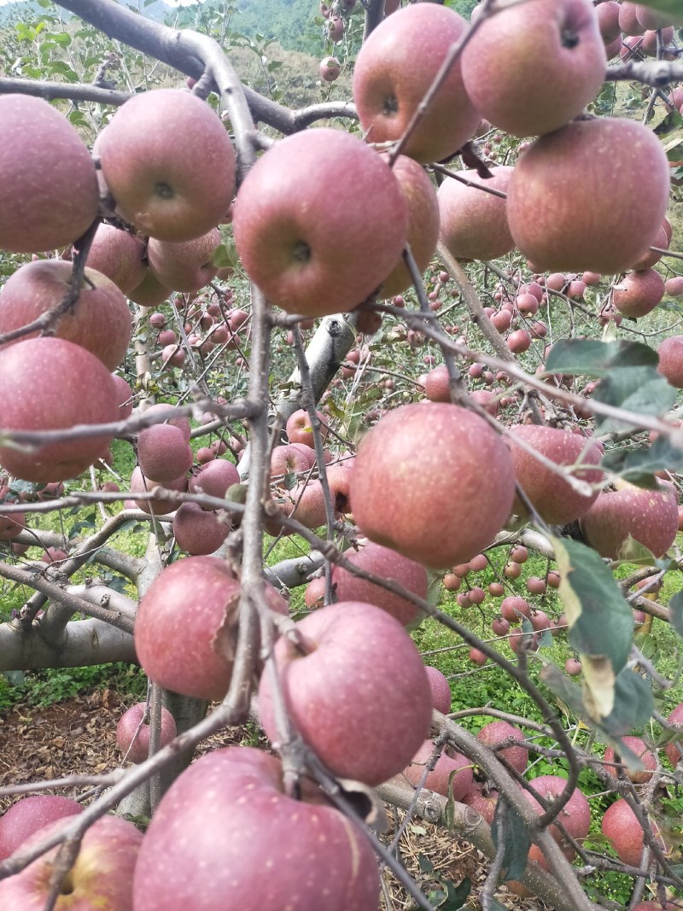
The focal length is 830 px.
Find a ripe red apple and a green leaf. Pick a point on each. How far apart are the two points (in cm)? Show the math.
Ripe red apple: at (308, 230), depth ≈ 39.5 cm
Green leaf: at (594, 621), depth ≈ 37.6 cm
Gap in the image plane ≈ 22.4 cm
Depth gap = 39.5 − 37.6 = 1.9 cm
Distance = √(gap in the image plane² + depth gap²) = √(22.4² + 1.9²) = 22.5 cm
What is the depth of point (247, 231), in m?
0.407
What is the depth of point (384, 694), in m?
0.344
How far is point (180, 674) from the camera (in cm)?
40.3
